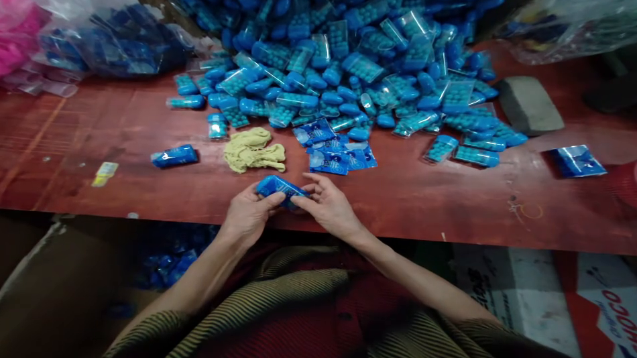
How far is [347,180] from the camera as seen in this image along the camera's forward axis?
1.236 ft

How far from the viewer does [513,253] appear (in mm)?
795

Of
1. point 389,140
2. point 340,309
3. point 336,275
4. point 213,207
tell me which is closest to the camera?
point 340,309

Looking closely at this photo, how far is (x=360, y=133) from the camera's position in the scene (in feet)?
1.278

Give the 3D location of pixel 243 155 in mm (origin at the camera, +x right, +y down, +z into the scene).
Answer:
(-129, -54, 349)

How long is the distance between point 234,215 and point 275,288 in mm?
121

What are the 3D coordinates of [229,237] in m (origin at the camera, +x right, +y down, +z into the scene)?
(-0.105, 0.091, 0.250)

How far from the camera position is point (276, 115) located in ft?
1.201

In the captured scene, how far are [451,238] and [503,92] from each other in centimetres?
38.7

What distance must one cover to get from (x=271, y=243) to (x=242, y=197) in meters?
0.187

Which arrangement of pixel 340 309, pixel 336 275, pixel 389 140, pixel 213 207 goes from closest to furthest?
pixel 340 309
pixel 336 275
pixel 213 207
pixel 389 140

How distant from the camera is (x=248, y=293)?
24.8 cm

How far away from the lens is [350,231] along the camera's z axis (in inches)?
10.62

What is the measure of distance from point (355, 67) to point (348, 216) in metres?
0.327

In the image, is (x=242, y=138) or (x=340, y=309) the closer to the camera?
(x=340, y=309)

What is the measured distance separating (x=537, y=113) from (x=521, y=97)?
0.045m

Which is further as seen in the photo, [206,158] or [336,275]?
[206,158]

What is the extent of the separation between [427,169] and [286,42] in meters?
0.400

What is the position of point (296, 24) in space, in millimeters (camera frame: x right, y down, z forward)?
(-37, -345, 325)

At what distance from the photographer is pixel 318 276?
0.297 metres

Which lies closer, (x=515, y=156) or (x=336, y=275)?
(x=336, y=275)

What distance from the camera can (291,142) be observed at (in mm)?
388

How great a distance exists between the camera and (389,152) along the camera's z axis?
39.5 cm
